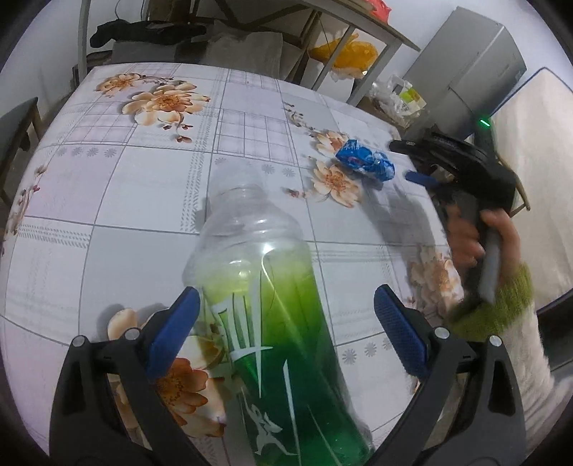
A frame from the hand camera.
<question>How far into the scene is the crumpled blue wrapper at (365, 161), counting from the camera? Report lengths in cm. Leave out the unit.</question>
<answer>27.0</answer>
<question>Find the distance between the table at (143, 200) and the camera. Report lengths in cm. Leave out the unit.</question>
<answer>15.9</answer>
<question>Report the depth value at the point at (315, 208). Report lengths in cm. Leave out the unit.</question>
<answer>23.0</answer>
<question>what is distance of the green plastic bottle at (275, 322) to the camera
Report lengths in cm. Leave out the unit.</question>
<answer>11.7</answer>
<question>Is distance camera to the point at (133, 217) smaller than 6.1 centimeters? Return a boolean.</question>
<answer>false</answer>
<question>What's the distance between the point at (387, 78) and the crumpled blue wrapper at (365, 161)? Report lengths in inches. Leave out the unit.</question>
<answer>81.9</answer>
